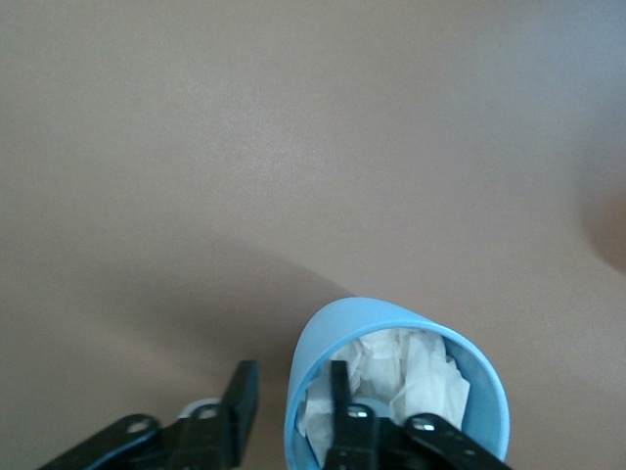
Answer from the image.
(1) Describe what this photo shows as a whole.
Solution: A light blue cup with crumpled white tissue-like material inside sits near the bottom of the view on a plain surface. Two black gripper fingers reach in from the bottom edge, one of them overlapping the cup. The rest of the surface is mostly bare, with soft shadows across it.
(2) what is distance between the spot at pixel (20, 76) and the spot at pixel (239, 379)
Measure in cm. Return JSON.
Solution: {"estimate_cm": 21.0}
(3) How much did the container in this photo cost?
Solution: I can't tell its price from the photo.
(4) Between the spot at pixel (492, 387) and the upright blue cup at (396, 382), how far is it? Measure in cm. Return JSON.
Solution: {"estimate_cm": 3.7}
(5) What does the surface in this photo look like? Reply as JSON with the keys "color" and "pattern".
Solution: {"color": "beige-brown", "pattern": "plain"}
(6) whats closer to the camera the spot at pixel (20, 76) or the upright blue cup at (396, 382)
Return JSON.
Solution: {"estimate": "upright blue cup at (396, 382)"}
